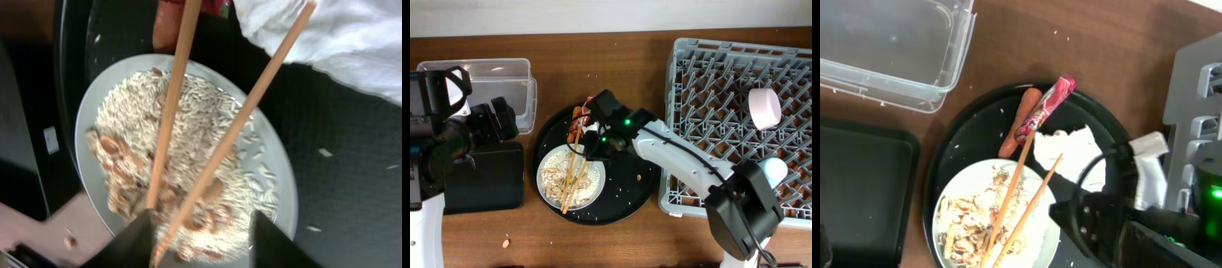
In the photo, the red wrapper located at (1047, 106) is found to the right of the gripper.
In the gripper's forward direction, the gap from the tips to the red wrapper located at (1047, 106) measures 13.9 in.
